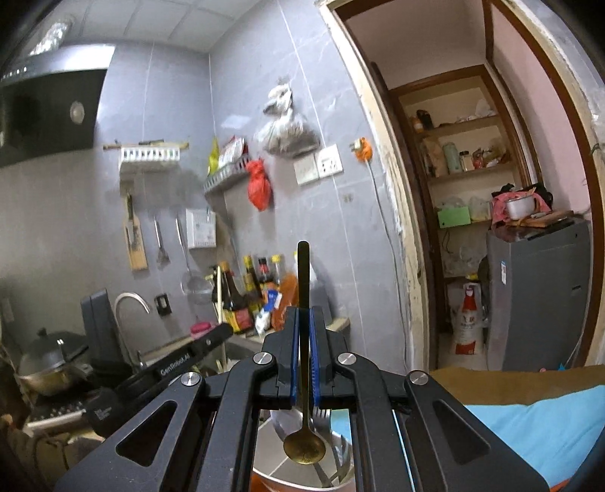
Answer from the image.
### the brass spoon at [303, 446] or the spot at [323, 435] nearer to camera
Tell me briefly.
I'd say the brass spoon at [303, 446].

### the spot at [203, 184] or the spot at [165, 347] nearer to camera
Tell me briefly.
I'd say the spot at [165, 347].

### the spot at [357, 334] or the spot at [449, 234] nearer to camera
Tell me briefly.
I'd say the spot at [357, 334].

